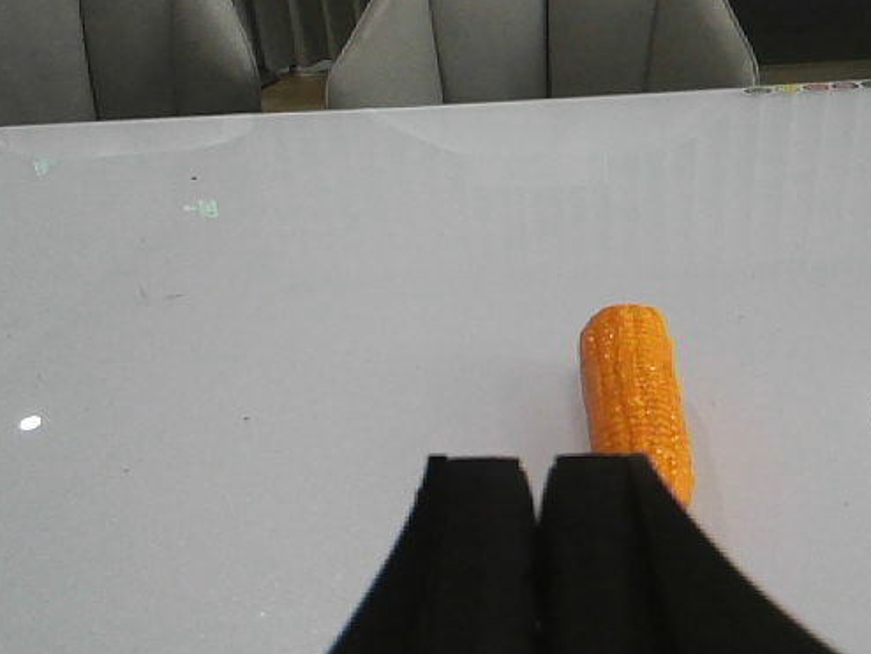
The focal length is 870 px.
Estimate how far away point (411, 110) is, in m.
0.869
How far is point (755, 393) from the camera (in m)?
0.425
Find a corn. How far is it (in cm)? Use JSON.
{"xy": [632, 395], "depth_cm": 36.1}
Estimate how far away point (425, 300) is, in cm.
52.5
